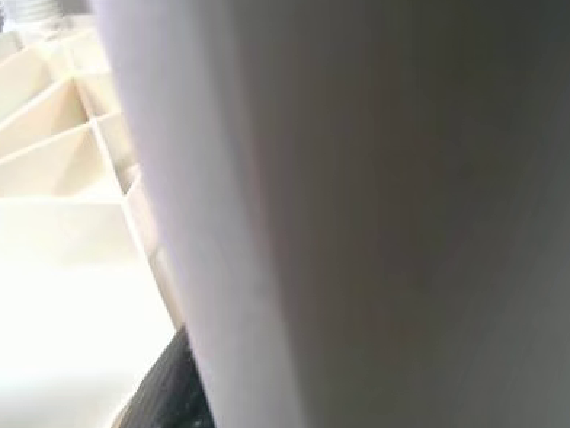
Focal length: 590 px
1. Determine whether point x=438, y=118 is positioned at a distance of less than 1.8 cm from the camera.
No.
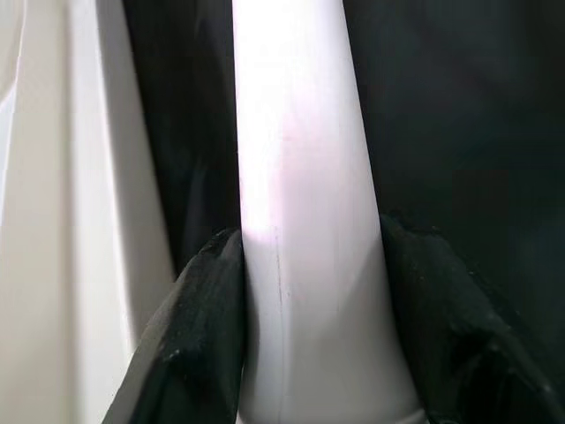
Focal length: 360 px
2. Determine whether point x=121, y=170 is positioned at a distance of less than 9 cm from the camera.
No.
